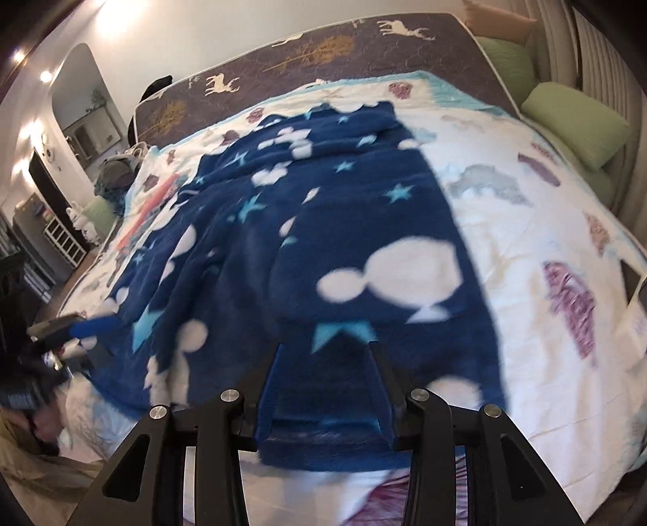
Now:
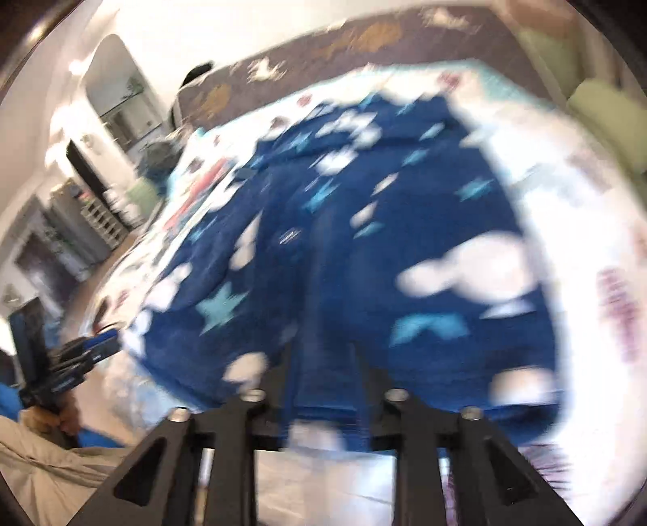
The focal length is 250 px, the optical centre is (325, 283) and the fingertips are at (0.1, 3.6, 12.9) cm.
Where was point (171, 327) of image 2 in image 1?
[110, 346]
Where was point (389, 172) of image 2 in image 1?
[321, 180]
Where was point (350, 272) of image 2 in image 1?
[273, 281]
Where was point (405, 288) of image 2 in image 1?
[325, 294]
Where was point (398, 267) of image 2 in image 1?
[318, 273]
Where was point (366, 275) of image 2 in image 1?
[287, 283]
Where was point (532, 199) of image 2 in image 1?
[467, 199]
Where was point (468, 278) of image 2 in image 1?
[392, 281]
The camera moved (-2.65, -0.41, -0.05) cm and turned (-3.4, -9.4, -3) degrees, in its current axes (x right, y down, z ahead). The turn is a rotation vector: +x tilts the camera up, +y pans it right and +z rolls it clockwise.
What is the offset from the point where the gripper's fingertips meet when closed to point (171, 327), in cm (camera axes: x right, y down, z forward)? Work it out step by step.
Same point in image 1: (110, 346)
Lens distortion: too large to triangulate
Depth ≈ 21.2 cm
Right of the camera ≈ -15.3 cm
Down from the camera ≈ 4.3 cm
From the fingertips = (right, down, depth) − fingertips = (-15.3, 4.3, 21.2) − (0.1, 3.6, 12.9) = (-15.4, 0.7, 8.3) cm
If I closed now, would that point be between the fingertips? no
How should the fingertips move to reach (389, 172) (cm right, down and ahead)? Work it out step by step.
Same point in image 1: (321, 180)
Lens distortion: too large to triangulate
Depth ≈ 24.3 cm
Right of the camera ≈ 6.9 cm
Down from the camera ≈ -12.0 cm
From the fingertips = (right, down, depth) − fingertips = (6.9, -12.0, 24.3) − (0.1, 3.6, 12.9) = (6.8, -15.6, 11.4) cm
If I closed now, would that point be between the fingertips? no
